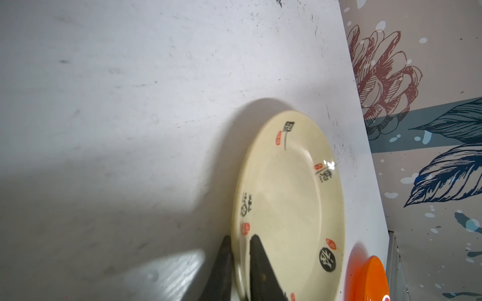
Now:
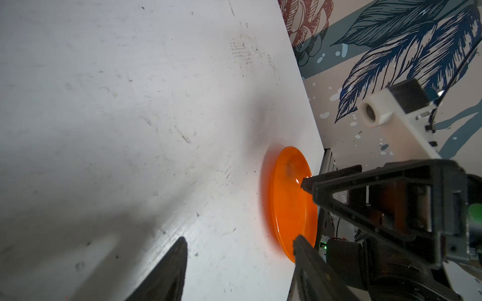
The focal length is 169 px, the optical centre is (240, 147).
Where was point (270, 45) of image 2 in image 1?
[351, 135]
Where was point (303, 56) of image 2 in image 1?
[373, 131]
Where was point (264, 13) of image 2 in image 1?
[347, 103]
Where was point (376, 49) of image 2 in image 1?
[470, 145]
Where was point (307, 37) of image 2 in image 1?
[380, 115]
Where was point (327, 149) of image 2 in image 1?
[390, 232]
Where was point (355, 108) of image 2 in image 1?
[435, 199]
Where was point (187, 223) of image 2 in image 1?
out of view
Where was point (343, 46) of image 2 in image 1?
[426, 133]
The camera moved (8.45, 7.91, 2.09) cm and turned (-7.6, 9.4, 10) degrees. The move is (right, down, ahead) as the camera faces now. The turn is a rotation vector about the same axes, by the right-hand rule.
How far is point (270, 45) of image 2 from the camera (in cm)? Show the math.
Match in image 1: (351, 135)
Lens distortion: small, but non-square pixels can throw off triangulation
Estimated depth ≈ 30.5 cm
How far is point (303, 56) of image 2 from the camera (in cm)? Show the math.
Match in image 1: (373, 131)
Lens distortion: small, but non-square pixels can throw off triangulation
Estimated depth ≈ 46.2 cm
